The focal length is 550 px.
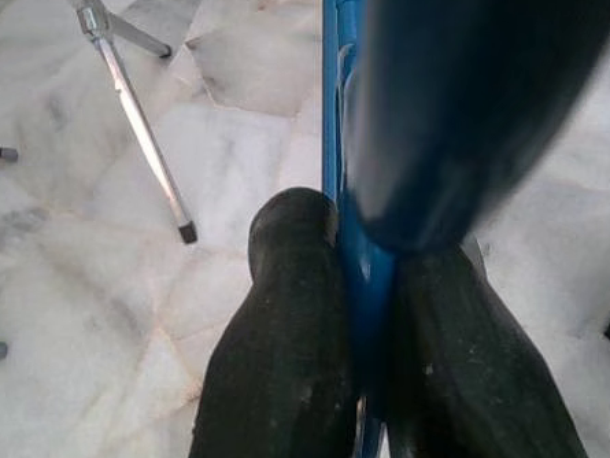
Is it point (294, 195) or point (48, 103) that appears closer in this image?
point (294, 195)

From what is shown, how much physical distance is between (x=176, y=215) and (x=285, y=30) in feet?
1.590

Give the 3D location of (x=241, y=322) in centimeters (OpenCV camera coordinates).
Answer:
(-0.8, 1.2, 6.9)

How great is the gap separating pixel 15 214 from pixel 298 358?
3.607ft

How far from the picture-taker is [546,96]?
0.061 meters

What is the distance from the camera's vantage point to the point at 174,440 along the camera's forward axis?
2.628ft

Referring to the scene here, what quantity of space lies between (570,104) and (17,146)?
3.955 feet

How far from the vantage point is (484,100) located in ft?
0.204

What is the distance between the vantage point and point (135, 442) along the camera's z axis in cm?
81.0

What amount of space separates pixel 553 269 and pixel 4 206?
96.7 cm

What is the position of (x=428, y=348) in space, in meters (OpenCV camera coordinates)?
(0.015, 0.014, 0.066)

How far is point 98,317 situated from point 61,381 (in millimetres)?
110

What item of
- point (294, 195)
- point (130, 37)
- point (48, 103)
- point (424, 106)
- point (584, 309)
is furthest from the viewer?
point (48, 103)

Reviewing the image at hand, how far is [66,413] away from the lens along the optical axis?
0.845 m

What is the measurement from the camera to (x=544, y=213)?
33.52 inches

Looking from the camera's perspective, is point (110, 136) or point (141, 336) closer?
point (141, 336)

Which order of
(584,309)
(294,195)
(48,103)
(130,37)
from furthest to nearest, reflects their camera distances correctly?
(48,103) > (130,37) > (584,309) > (294,195)

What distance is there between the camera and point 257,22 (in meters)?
1.153

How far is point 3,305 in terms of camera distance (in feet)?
3.082

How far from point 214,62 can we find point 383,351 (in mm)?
1120

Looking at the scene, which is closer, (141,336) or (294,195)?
(294,195)

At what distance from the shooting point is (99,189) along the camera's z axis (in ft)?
3.320

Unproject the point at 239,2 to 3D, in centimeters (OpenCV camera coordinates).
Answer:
(-14.6, -50.4, 119.3)
